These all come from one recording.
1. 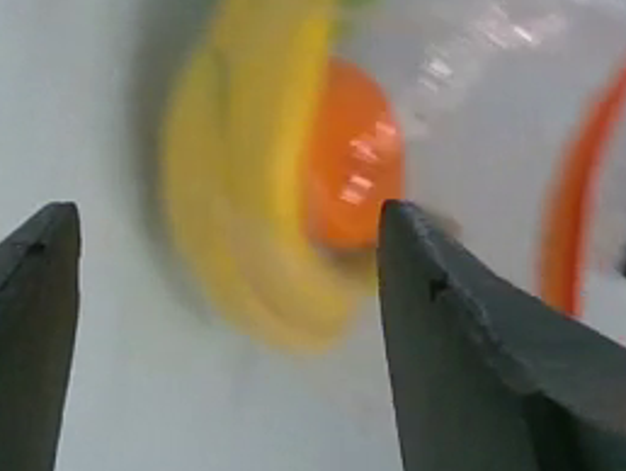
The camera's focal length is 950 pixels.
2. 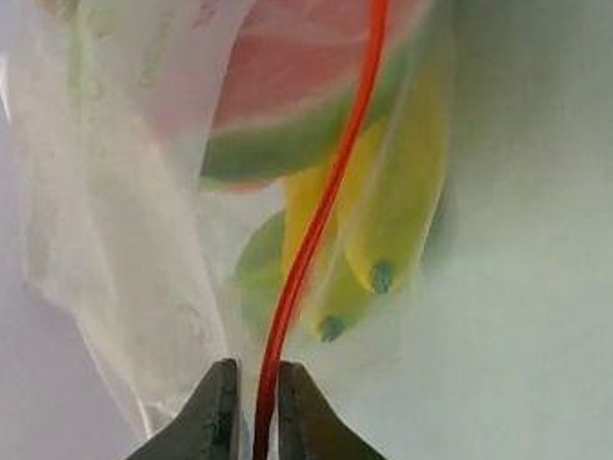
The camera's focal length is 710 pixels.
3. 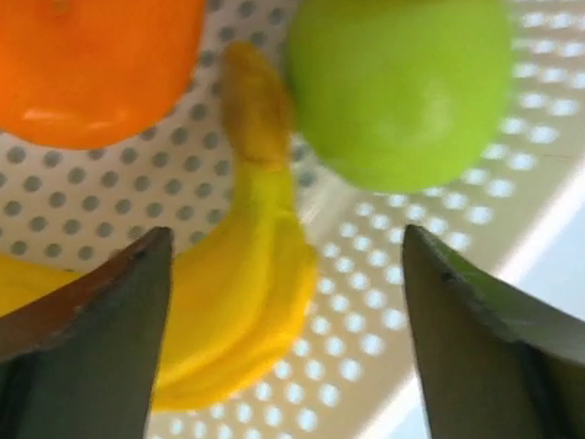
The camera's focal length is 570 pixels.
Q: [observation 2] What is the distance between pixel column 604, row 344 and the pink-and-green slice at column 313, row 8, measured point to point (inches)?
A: It comes to 5.7 inches.
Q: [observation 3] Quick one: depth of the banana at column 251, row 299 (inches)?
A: Approximately 7.2 inches.
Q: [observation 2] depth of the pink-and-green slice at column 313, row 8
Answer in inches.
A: Around 7.9 inches.
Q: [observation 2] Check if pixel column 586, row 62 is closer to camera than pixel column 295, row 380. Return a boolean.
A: False
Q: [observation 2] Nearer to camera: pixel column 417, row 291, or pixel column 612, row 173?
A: Pixel column 612, row 173 sits closer.
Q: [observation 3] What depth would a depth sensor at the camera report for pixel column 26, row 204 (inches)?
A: 8.2 inches, roughly.
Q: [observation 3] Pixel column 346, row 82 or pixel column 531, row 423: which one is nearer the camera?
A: Pixel column 531, row 423, it seems.
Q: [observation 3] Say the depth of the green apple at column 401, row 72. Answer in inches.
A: Depth: 6.5 inches.
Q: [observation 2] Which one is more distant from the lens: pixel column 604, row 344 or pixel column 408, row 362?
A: Pixel column 408, row 362 sits farther back.
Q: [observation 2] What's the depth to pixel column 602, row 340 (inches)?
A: Roughly 9.6 inches from the viewpoint.
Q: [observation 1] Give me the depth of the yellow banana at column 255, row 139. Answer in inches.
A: It's about 13.8 inches away.
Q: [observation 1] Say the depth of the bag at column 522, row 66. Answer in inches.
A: Estimated at 23.0 inches.
